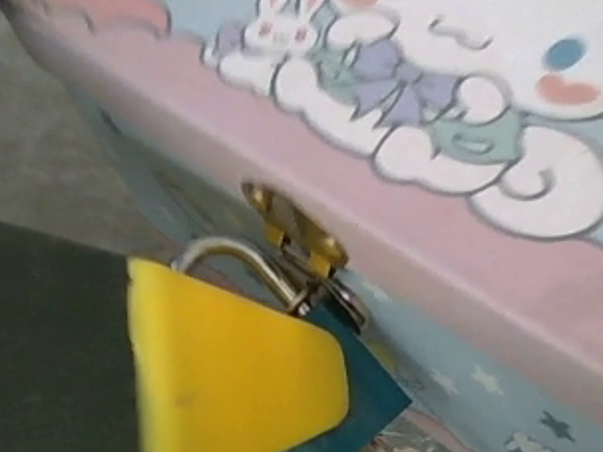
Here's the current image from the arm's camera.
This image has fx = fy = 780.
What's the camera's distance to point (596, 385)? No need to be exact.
About 9 centimeters.
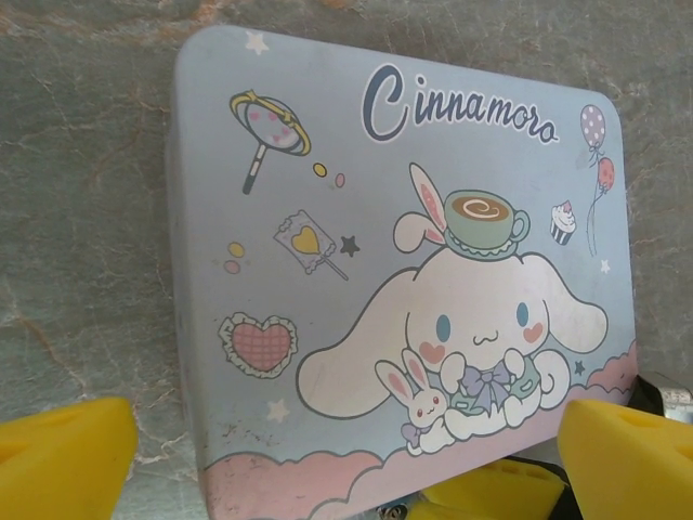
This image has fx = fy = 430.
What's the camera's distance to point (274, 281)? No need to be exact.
About 11 centimeters.
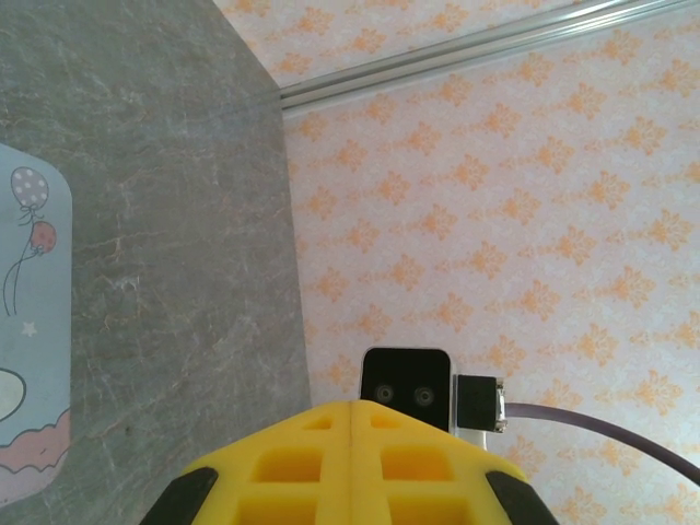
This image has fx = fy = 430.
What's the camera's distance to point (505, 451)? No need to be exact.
About 61 centimeters.
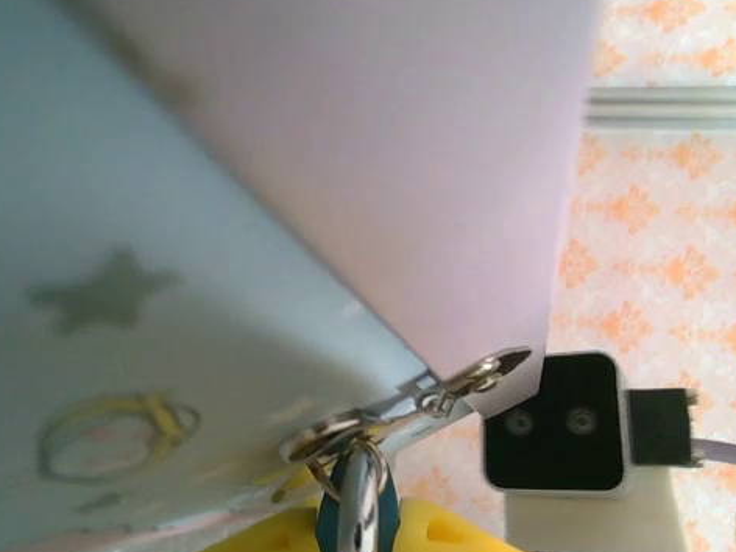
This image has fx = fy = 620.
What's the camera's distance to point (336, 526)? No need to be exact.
About 8 centimeters.
